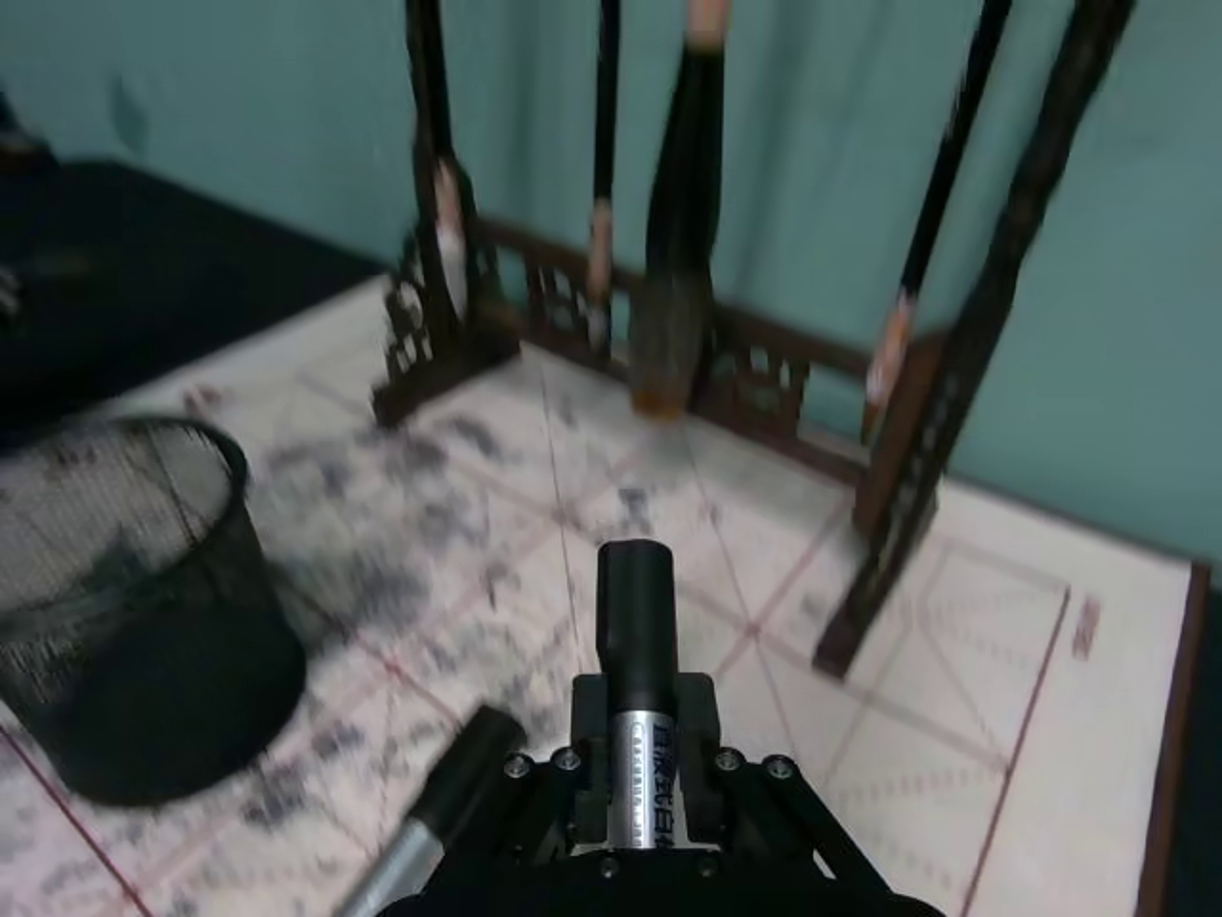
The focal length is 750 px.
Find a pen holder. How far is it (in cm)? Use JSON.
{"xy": [125, 612], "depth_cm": 18.8}
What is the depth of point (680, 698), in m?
0.160
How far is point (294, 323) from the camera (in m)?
0.473
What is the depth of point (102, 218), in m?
0.598
